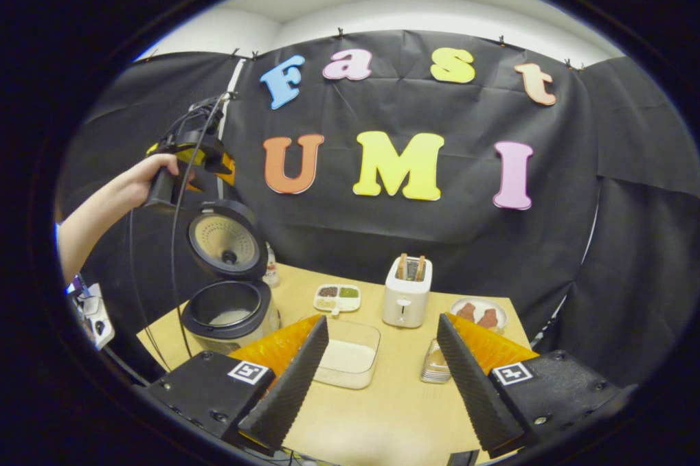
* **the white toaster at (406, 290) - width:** 5 in
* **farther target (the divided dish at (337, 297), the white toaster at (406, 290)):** The divided dish
